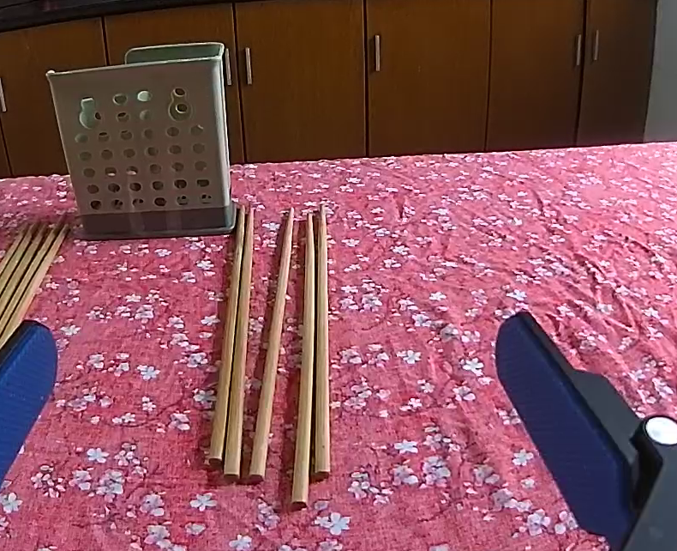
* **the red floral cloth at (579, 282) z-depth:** 36 centimetres
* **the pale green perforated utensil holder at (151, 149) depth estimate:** 38 centimetres
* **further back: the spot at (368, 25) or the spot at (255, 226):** the spot at (368, 25)
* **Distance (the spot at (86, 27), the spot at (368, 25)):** 84 centimetres
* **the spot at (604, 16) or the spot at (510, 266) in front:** the spot at (510, 266)
